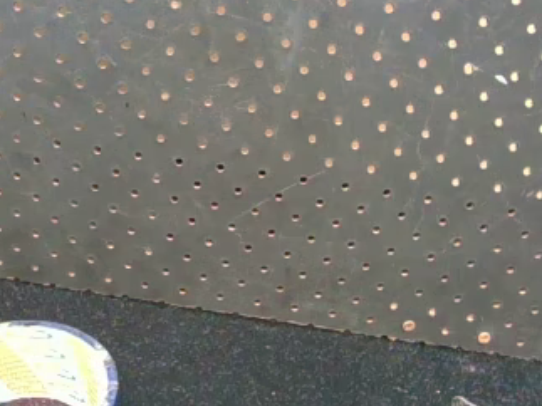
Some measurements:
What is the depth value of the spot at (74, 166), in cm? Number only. 33.7
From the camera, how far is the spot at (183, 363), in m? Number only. 0.325
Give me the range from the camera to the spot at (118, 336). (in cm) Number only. 33.5
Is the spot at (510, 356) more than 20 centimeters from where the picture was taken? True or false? true
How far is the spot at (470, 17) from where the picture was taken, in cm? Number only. 31.5
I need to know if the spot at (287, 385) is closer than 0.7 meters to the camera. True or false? true
